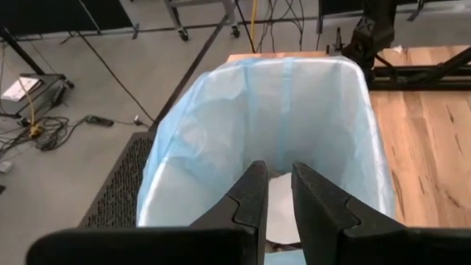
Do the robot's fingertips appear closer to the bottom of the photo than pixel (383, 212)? no
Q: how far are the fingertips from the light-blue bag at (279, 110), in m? 0.219 m
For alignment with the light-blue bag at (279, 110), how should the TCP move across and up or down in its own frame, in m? right 0.014 m, then down 0.034 m
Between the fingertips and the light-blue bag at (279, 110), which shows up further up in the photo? the light-blue bag at (279, 110)
